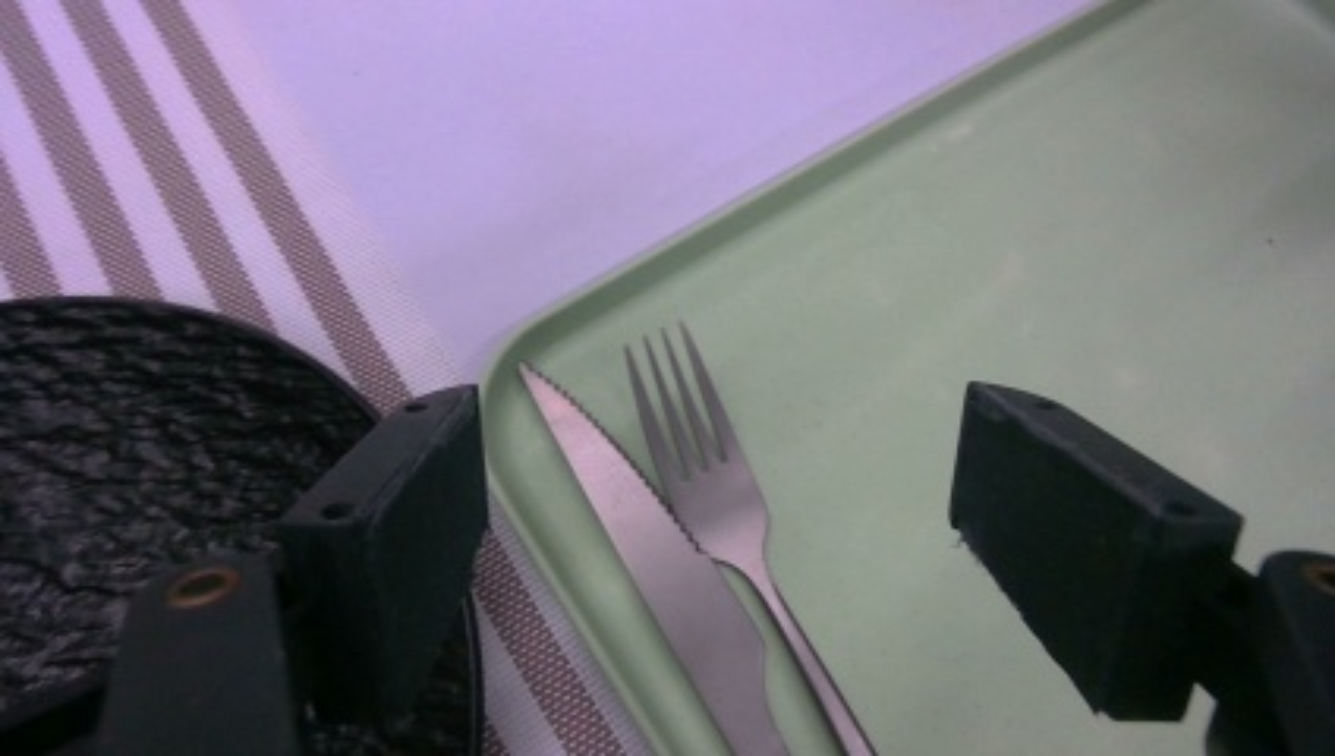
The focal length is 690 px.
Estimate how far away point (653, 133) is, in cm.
23.9
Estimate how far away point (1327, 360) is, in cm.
22.0
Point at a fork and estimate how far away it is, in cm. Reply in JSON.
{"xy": [710, 489], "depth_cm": 19.0}
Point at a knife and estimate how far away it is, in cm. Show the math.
Pixel: (706, 625)
Opposite edges: (631, 571), (688, 538)
Size in the image = √((688 - 631)² + (571 - 538)²) = 66 px
True size ≈ 1.7 cm
Distance from the camera = focal length · true size / size in the image = 690 · 1.7 / 66 = 17.8 cm
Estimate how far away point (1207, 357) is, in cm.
21.7
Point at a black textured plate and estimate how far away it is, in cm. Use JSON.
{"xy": [177, 420], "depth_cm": 17.2}
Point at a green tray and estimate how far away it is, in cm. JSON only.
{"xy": [1059, 240], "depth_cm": 23.0}
